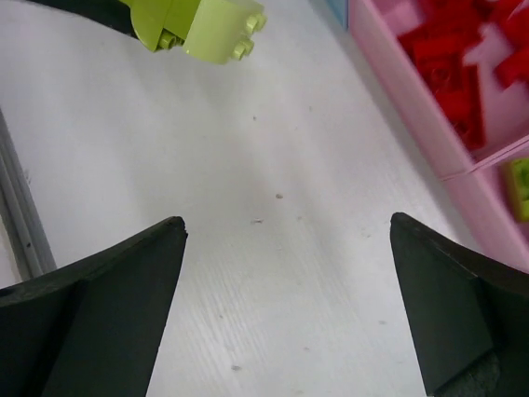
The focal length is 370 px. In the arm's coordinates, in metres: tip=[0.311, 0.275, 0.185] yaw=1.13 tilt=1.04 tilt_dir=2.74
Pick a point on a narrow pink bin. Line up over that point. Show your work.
Narrow pink bin: at (445, 152)
Going straight down, the gripper lands at: (307, 230)
Gap right in the picture: about 0.096 m
Gap up in the picture: about 0.050 m
Picture right, in the arm's axes = (cos(yaw), sin(yaw)) = (cos(1.13), sin(1.13)) = (0.427, 0.904)
Picture up, in the arm's axes = (-sin(yaw), cos(yaw)) = (-0.904, 0.427)
Move = gap right * picture right + gap up * picture up = 0.096 * (0.427, 0.904) + 0.050 * (-0.904, 0.427) = (-0.004, 0.108) m
Goal = tip + move = (0.311, 0.275) + (-0.004, 0.108) = (0.307, 0.383) m
Length of the move = sqrt((-0.004)^2 + 0.108^2) = 0.108 m
Lined up before moving (within 0.02 m)? 0.108 >= 0.02, so no
